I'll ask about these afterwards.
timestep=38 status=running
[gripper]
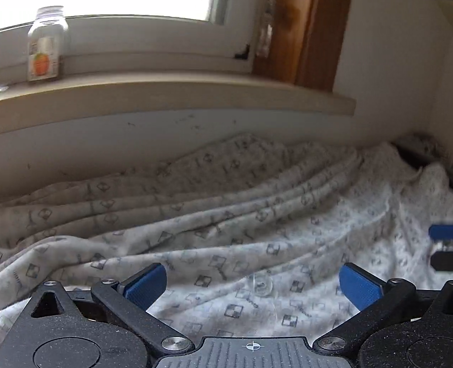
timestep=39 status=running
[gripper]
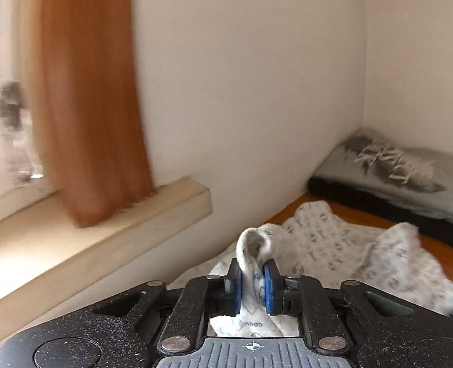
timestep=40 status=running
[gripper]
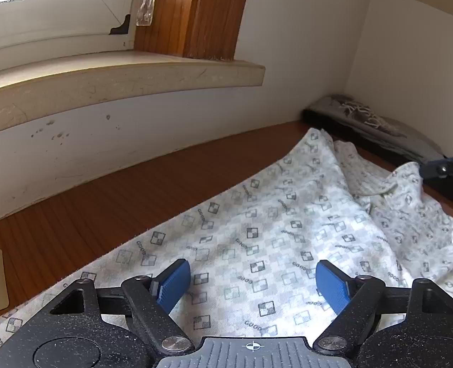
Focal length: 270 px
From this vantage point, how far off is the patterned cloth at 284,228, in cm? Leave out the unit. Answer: 19.4
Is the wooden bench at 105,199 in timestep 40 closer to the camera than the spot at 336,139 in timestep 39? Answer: yes
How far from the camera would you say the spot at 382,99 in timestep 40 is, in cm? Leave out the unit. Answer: 68.2
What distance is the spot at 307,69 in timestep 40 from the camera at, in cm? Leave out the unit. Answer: 49.1
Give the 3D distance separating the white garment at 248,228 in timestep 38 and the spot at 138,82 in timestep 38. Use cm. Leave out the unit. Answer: 15.6
